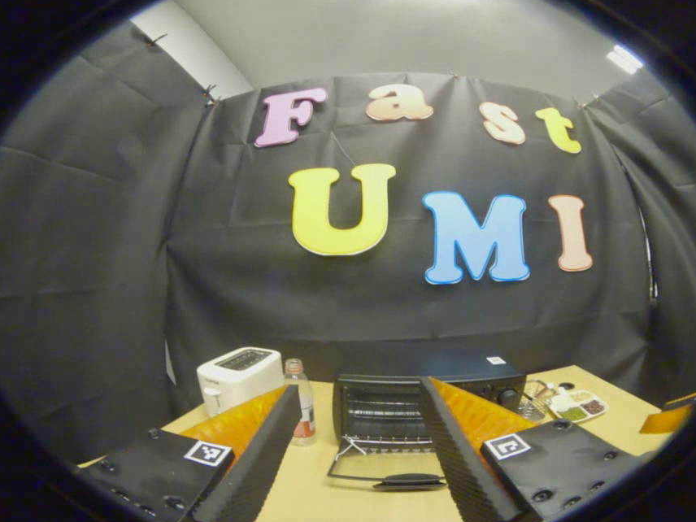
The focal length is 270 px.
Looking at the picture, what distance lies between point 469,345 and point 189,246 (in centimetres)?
105.6

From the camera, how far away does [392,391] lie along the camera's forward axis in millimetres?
389

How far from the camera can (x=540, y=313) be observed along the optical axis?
69.0 centimetres

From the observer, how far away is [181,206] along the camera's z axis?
2.878 ft

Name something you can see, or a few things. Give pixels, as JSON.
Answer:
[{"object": "oven", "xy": [390, 406]}]

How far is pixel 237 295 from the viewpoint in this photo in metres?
0.815

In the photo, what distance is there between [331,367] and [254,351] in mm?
267

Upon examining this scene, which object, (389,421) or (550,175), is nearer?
(389,421)

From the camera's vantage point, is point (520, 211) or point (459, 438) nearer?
point (459, 438)

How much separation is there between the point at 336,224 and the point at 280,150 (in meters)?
0.392

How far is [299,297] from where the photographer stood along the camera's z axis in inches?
31.17

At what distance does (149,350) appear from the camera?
26.36 inches

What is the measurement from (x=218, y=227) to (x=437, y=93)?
104.9 cm

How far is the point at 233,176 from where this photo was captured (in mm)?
864

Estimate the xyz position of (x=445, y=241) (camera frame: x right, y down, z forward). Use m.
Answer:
(0.297, -0.071, 0.757)

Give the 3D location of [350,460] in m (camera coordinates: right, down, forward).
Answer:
(0.003, 0.437, 0.362)

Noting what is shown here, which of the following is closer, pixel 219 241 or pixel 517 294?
pixel 517 294

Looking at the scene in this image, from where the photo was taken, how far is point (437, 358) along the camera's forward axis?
1.634 ft
